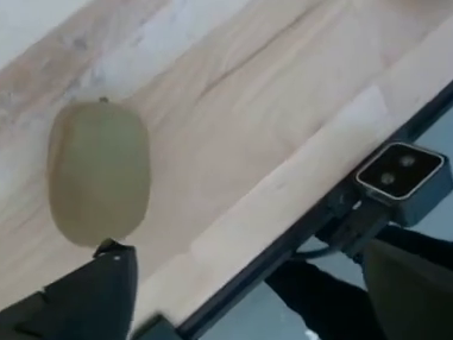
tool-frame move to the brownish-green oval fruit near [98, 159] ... Left: 0.06 m / up: 0.01 m / forward: 0.06 m.
